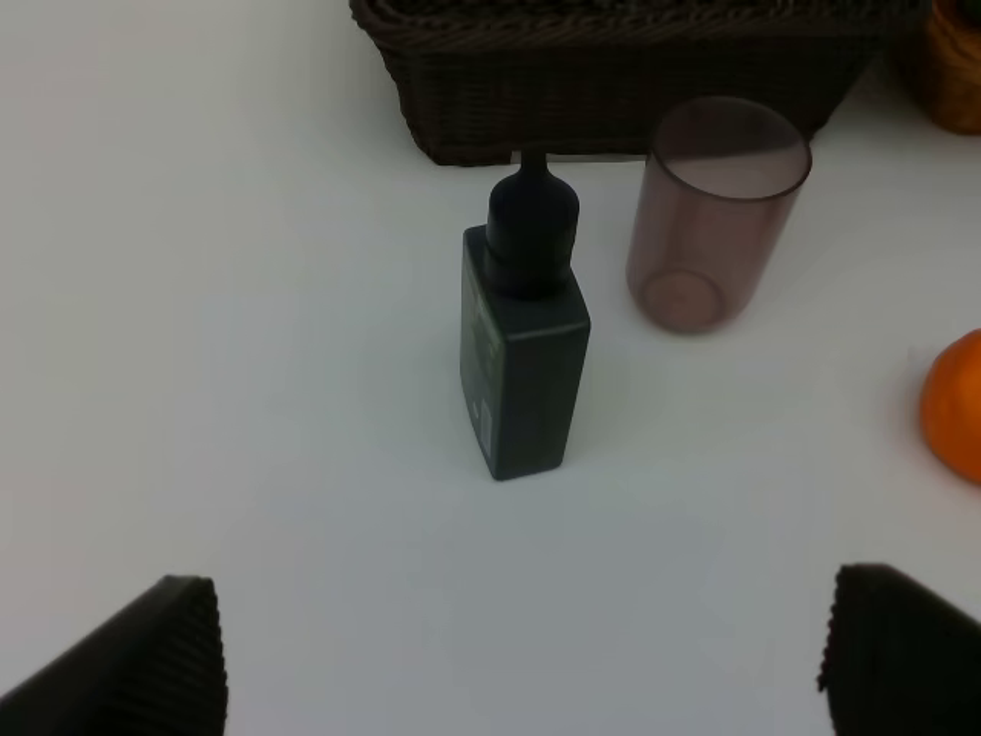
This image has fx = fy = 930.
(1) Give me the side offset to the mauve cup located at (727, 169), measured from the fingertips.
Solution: 100 mm right
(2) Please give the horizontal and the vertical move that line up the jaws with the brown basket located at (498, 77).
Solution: 1 mm left, then 29 mm up
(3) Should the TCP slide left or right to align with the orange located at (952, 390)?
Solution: right
